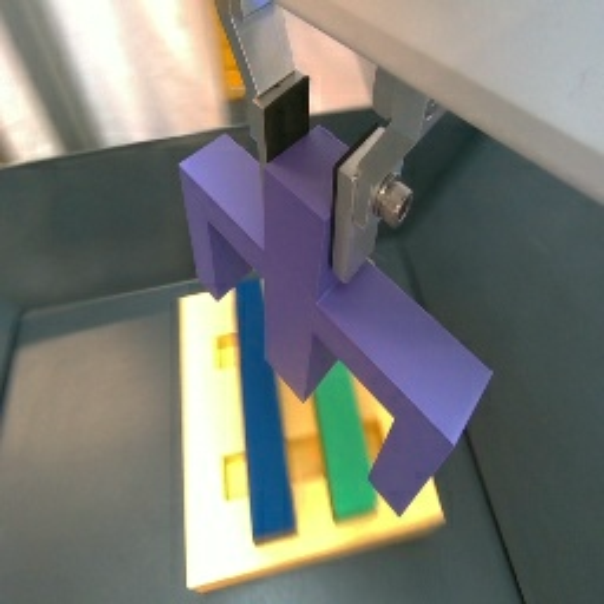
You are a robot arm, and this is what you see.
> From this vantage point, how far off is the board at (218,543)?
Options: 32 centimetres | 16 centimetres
32 centimetres
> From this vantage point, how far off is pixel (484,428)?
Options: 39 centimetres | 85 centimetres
39 centimetres
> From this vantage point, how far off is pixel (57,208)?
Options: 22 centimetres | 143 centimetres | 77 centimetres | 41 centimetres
41 centimetres
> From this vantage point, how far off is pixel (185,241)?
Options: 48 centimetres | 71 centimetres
48 centimetres
